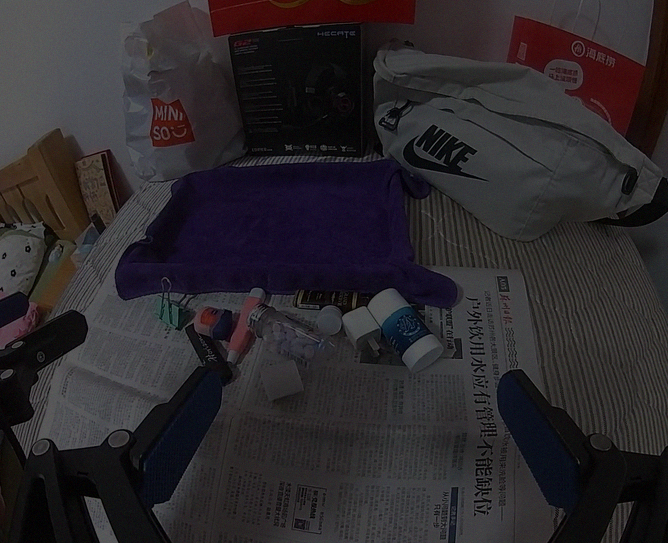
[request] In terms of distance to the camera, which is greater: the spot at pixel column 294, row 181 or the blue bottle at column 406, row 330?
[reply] The spot at pixel column 294, row 181 lies farther out.
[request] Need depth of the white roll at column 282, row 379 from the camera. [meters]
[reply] Depth: 0.254 meters.
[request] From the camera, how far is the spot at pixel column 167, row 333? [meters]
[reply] 0.323 meters or so.
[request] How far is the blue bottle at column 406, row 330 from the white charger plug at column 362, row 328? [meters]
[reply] roughly 0.041 meters
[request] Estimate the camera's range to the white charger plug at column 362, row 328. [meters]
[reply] It's 0.284 meters away.
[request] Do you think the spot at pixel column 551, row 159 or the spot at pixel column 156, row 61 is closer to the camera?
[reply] Should be the spot at pixel column 551, row 159.
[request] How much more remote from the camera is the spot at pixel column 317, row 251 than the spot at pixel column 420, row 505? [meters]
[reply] Just about 0.187 meters.
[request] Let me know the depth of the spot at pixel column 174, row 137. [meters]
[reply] That's 0.458 meters.
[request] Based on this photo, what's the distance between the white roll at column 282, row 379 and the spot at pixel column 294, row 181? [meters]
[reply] My estimate is 0.308 meters.
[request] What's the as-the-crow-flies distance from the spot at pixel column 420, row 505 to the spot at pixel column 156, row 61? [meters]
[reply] ~0.594 meters
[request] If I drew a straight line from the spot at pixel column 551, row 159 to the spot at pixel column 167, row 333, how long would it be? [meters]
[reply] About 0.465 meters apart.
